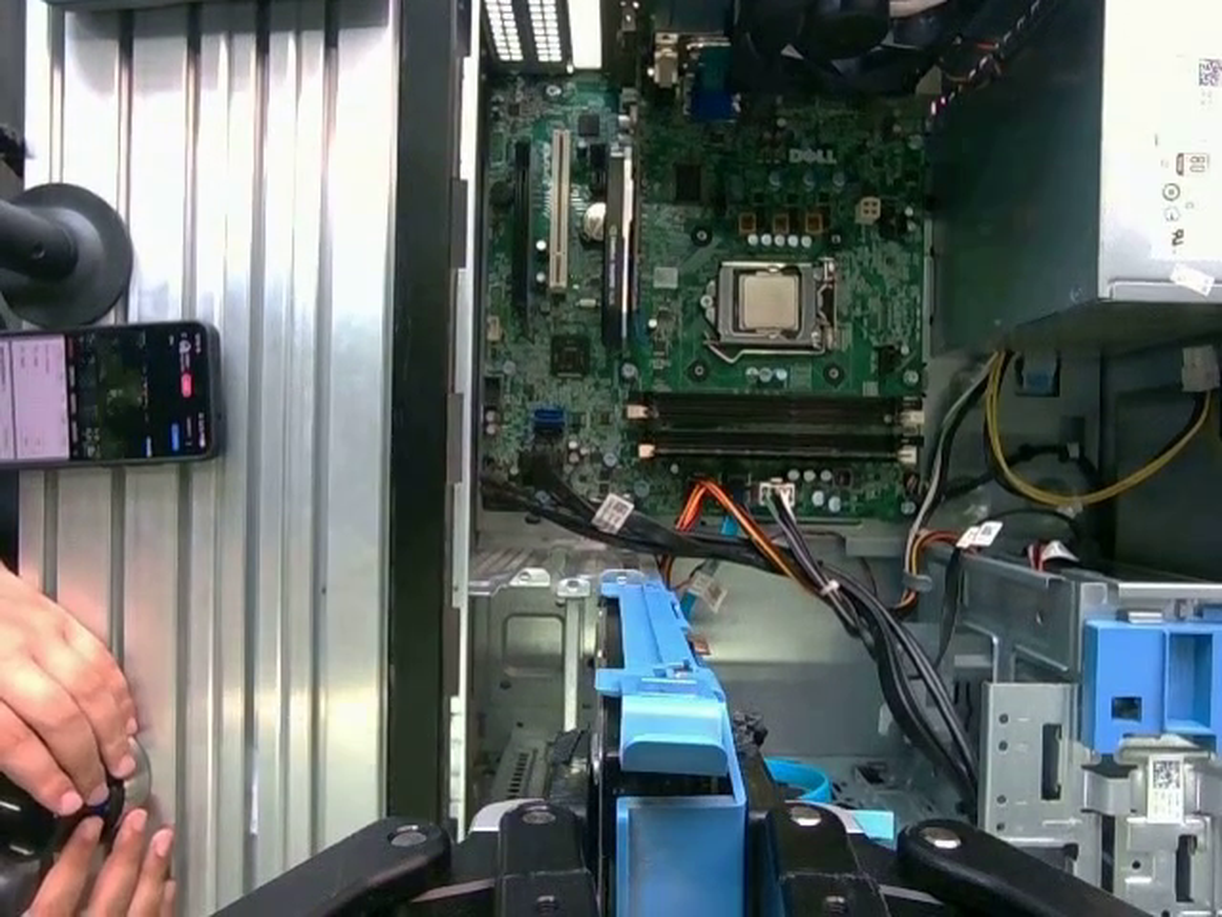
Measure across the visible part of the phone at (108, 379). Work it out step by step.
Real span ≈ 7.8 cm
Opposite edges: (106, 327), (112, 464)
Span in the image = √((112 − 106)² + (464 − 327)²) = 137 px
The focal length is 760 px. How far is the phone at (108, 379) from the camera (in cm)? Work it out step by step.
Distance = focal length × real span ÷ span in the image = 760 × 7.8 ÷ 137 = 43.3 cm
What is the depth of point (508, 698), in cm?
43.2
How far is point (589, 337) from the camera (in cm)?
41.6
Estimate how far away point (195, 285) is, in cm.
43.5
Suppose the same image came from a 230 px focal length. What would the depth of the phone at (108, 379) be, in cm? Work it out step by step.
Distance = focal length × real span ÷ span in the image = 230 × 7.8 ÷ 137 = 13.1 cm
